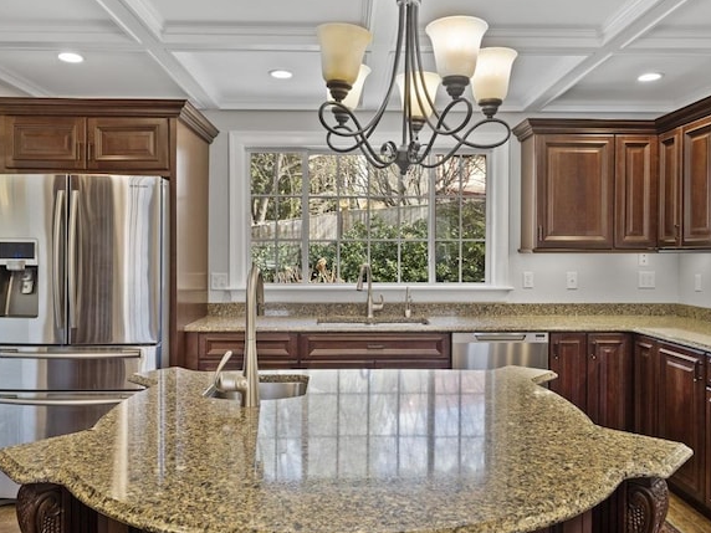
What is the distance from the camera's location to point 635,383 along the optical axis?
3531 mm

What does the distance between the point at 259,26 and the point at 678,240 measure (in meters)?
2.81

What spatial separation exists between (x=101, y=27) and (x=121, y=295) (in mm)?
1394

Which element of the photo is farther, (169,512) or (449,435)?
(449,435)

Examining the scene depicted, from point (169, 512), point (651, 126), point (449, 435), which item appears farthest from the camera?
point (651, 126)

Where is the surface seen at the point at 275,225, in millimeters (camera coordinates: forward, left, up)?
(4352, 605, 310)

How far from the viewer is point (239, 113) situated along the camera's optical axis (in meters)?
4.20

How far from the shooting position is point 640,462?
1.25 m

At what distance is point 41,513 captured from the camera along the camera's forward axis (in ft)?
4.35

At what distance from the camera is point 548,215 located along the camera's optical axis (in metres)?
3.87

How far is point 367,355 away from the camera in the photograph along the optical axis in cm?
356

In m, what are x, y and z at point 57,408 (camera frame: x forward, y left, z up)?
(3.22, 1.65, -0.79)

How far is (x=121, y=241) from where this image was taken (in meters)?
3.24

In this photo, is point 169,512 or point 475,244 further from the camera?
point 475,244

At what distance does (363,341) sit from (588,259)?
1.86 meters

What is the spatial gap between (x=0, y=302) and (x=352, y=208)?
234cm

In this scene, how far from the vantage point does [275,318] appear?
3970 millimetres

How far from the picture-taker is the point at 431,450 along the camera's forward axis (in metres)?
1.32

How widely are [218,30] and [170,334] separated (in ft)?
5.61

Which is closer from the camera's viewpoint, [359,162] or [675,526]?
[675,526]

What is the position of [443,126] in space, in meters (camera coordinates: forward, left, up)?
(2.07, -0.32, 0.51)

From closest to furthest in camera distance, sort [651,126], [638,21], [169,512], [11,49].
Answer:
[169,512], [638,21], [11,49], [651,126]

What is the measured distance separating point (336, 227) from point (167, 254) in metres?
1.39
